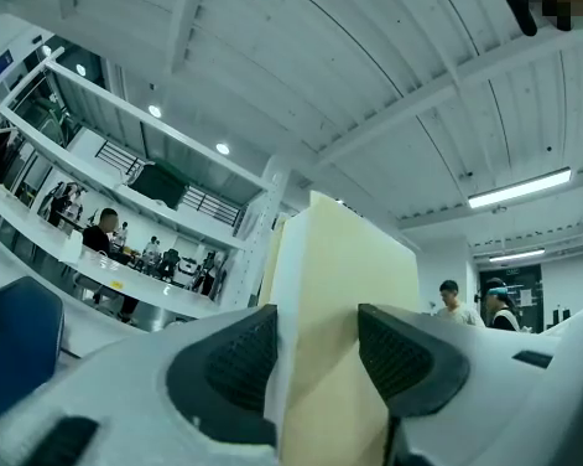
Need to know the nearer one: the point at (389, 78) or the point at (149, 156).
the point at (389, 78)
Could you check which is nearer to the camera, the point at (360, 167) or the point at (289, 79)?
the point at (289, 79)
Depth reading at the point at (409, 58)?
about 0.85m
